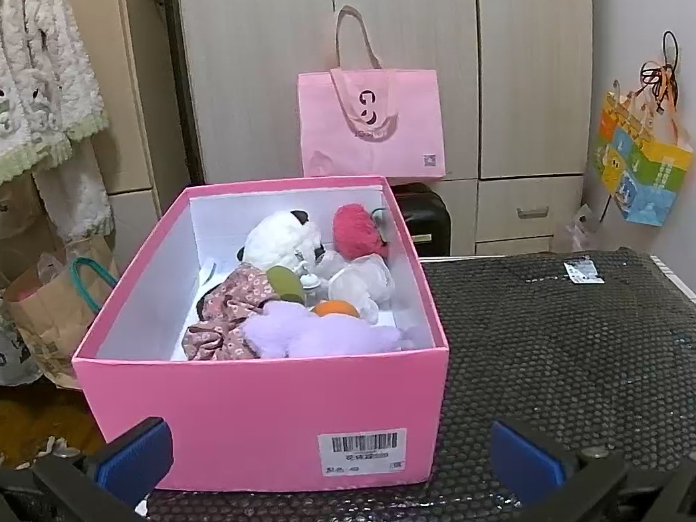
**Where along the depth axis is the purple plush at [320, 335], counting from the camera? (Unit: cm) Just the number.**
34.9

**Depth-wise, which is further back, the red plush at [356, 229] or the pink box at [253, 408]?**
red plush

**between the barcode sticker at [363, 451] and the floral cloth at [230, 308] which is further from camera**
floral cloth

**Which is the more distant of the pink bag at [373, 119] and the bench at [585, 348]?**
pink bag

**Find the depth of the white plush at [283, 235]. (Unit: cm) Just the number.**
45.3

